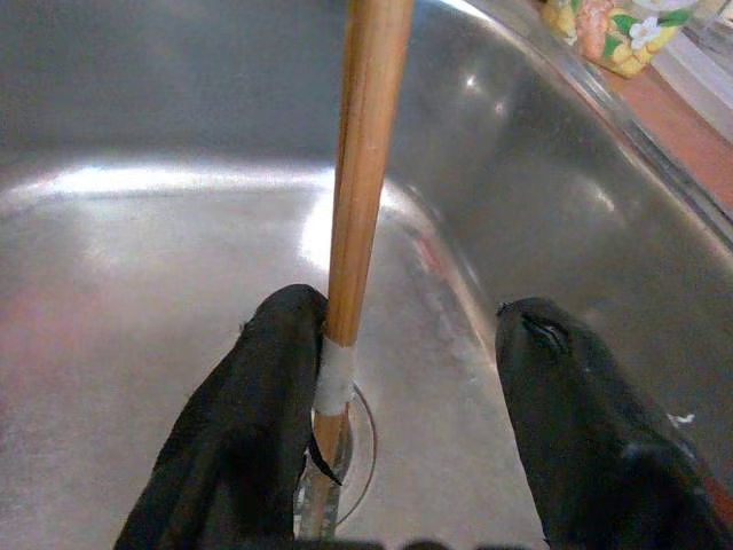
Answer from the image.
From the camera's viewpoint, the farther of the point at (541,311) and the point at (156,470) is the point at (541,311).
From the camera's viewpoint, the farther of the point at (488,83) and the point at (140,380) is the point at (488,83).
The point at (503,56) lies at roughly 10.4 inches from the camera.
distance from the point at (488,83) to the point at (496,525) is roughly 10.1 inches
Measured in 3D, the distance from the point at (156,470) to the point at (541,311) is 2.7 inches.
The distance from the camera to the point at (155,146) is 10.2 inches.
